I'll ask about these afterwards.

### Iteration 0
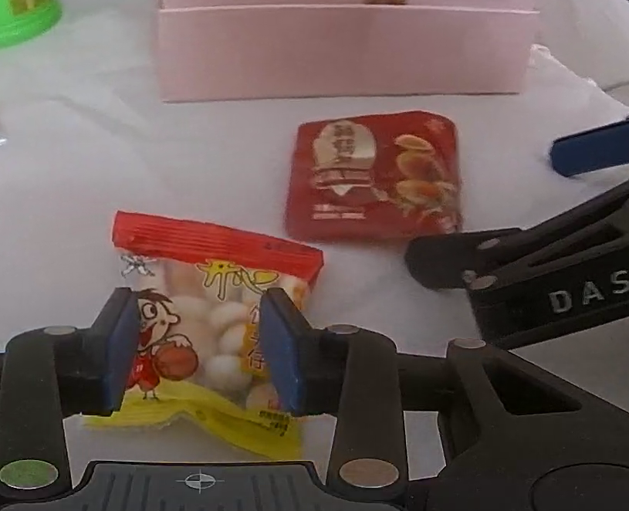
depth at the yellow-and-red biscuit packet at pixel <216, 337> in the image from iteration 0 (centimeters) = 15

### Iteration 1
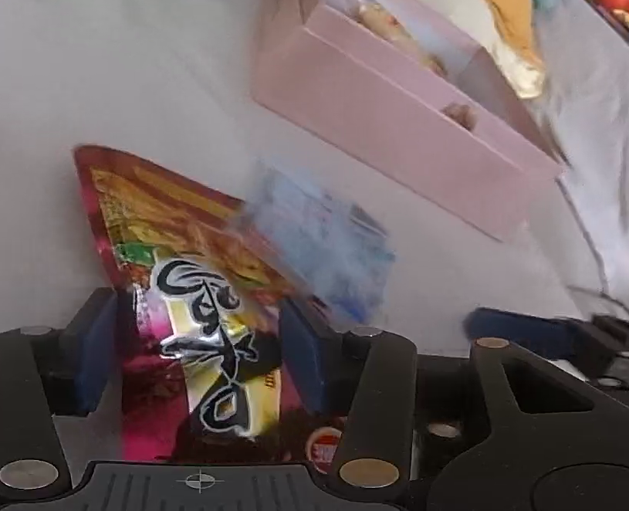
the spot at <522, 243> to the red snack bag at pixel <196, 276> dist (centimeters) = 33
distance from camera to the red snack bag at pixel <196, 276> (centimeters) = 15

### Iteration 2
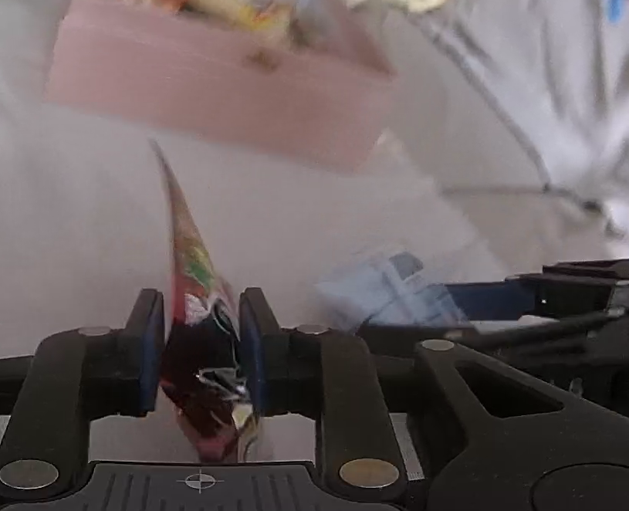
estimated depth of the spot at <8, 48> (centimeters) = 30
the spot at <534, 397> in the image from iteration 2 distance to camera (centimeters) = 9
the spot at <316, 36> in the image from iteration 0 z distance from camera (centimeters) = 26
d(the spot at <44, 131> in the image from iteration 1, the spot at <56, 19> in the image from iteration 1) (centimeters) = 9
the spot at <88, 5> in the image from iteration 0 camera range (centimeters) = 35
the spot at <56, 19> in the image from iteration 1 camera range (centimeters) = 24
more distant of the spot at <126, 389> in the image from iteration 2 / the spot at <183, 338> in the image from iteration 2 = spot at <183, 338> in the image from iteration 2
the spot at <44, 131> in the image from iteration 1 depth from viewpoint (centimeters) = 19
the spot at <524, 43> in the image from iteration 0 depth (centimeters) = 29
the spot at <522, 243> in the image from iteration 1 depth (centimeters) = 42
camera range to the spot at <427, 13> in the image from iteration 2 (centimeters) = 107
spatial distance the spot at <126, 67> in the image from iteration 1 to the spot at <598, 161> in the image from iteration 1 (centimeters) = 99
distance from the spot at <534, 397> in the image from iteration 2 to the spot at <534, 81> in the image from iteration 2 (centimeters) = 100
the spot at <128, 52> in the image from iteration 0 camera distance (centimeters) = 31
